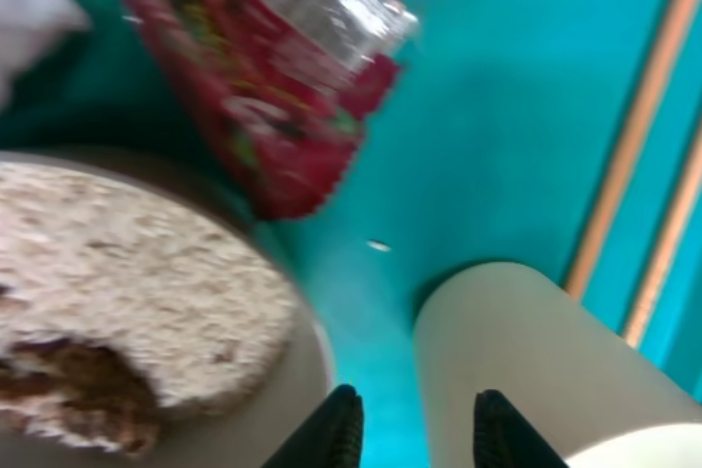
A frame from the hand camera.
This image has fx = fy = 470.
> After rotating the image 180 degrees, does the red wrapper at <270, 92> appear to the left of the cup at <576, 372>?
No
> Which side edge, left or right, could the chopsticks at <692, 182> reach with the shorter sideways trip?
Right
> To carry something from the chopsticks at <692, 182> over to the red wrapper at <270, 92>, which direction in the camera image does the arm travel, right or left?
Left
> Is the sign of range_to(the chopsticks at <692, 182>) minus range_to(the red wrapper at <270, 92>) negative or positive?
Positive
